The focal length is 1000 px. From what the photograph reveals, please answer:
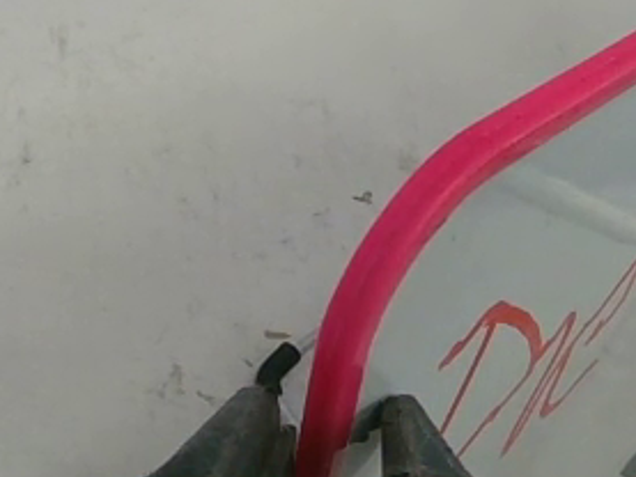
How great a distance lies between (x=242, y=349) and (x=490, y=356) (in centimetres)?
25.2

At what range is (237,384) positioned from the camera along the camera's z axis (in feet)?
1.331

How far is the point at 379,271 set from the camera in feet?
0.392

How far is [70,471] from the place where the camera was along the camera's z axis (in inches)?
14.03

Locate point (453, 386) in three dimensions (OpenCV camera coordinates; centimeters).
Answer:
(2.3, 2.5, 16.2)

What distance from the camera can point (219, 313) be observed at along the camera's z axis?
0.415m

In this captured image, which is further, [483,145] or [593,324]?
[593,324]

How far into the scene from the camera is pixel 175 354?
397 mm

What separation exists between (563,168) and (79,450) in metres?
0.262

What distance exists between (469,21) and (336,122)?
0.134 meters

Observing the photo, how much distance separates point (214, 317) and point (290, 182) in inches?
3.28

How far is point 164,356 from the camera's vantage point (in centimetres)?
39.4

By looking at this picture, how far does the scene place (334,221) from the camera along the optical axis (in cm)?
46.6

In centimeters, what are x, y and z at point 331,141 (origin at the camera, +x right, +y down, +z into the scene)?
(0.7, -4.6, 48.6)

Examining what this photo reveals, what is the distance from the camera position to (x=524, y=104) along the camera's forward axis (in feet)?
0.435

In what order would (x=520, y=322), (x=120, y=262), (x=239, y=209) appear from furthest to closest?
(x=239, y=209) > (x=120, y=262) > (x=520, y=322)

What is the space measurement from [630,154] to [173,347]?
261 mm

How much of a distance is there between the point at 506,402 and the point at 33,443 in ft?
0.708

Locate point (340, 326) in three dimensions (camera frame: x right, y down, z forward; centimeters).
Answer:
(0.3, 1.1, 12.2)

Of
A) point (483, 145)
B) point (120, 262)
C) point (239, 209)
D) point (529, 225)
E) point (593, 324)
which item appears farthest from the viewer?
point (239, 209)

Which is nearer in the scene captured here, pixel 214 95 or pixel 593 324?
pixel 593 324

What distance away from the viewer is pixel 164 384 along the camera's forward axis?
38.9 cm

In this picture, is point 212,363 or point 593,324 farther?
point 212,363
